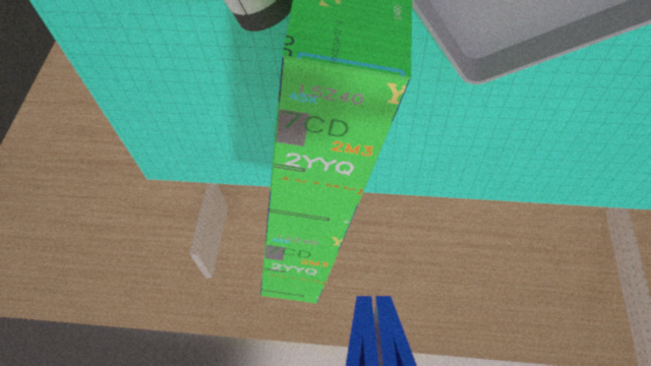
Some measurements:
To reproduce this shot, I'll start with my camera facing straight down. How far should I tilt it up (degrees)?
59°.
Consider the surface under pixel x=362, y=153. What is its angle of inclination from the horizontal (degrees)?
0°.
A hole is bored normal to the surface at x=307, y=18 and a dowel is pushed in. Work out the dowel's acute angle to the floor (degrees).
0°.
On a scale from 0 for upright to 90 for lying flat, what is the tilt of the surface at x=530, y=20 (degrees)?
90°.
